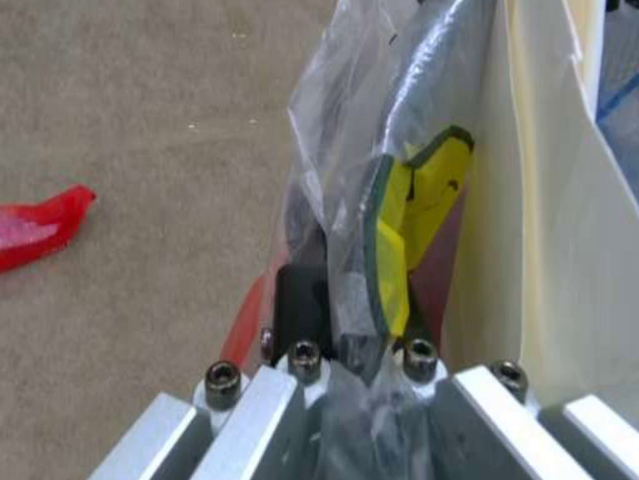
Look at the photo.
Input: How far off is the spot at (152,22) from whoever took this picture?
A) 74 centimetres
B) 145 centimetres
Output: A) 74 centimetres
Input: If I'm looking through this camera, how far away is the spot at (534,170)?
A) 14 centimetres
B) 8 centimetres
Output: A) 14 centimetres
Input: Which sits further from the lens, the spot at (407,209) or the spot at (80,30)?
A) the spot at (80,30)
B) the spot at (407,209)
Output: A) the spot at (80,30)
Input: What's the distance to the spot at (182,259) from the camera position?
A) 54 centimetres
B) 31 centimetres
Output: A) 54 centimetres
Input: The spot at (546,223) closer than 30 centimetres to the lens?
A) Yes
B) No
Output: A) Yes
Input: So is the spot at (292,4) further from the camera than 50 centimetres, would you say?
A) No
B) Yes
Output: B) Yes
